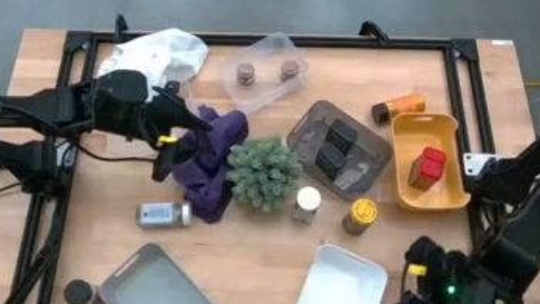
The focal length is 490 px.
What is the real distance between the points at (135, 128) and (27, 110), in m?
0.16
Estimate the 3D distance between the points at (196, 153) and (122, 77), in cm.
19.8
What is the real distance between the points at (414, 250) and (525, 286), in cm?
17.2
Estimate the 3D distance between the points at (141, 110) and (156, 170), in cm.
10.5
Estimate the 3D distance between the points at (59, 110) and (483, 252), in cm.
66.1
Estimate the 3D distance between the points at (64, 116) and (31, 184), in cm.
24.9
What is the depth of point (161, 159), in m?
0.80
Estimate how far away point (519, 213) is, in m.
0.68
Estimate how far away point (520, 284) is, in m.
0.67
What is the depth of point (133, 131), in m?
0.81
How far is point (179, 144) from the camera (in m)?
0.83
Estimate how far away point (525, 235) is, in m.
0.66
